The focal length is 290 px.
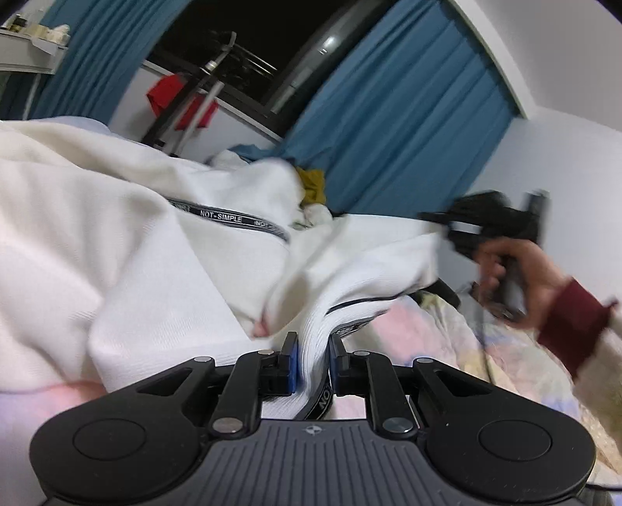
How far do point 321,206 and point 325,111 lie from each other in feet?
2.15

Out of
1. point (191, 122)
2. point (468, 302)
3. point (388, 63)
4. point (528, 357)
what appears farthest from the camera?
point (468, 302)

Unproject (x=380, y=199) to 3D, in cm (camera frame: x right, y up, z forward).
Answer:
(44.9, 47.9, 199.2)

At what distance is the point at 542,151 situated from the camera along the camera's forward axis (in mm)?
1715

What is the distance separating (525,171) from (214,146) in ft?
7.52

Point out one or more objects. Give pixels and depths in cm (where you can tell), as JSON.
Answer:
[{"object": "white knit garment", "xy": [128, 249]}, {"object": "stand", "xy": [180, 104], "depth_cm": 81.7}]

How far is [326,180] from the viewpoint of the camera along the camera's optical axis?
181.4cm

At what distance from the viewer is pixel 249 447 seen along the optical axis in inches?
2.16

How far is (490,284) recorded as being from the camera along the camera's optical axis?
0.31 metres

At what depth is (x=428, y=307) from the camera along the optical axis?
3.610 feet

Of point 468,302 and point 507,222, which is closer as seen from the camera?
point 507,222

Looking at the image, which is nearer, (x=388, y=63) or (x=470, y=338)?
(x=470, y=338)

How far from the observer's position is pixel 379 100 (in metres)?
1.66

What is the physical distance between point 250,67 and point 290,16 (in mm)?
476

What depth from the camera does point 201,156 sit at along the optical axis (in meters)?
1.57

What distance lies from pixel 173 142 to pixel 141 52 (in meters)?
0.66

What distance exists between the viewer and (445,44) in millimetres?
1530

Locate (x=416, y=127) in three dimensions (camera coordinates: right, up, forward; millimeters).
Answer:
(702, 983, 1803)
